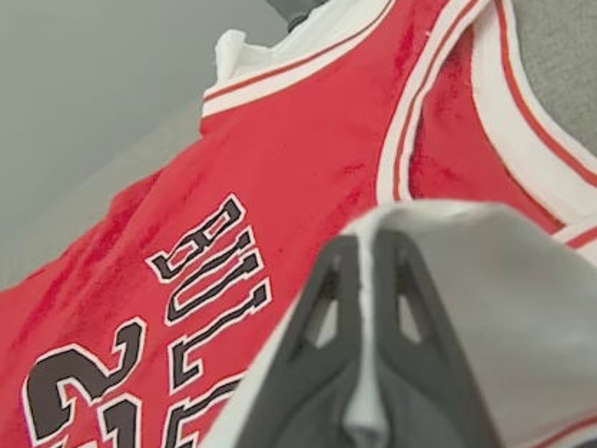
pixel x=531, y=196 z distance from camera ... 0.23 meters
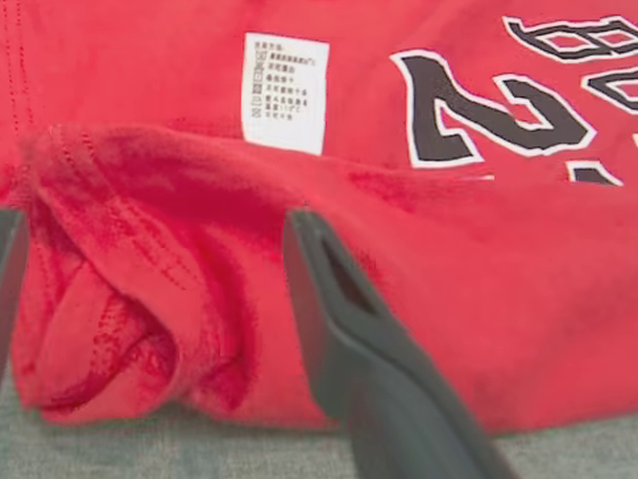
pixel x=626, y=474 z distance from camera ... 0.20 meters
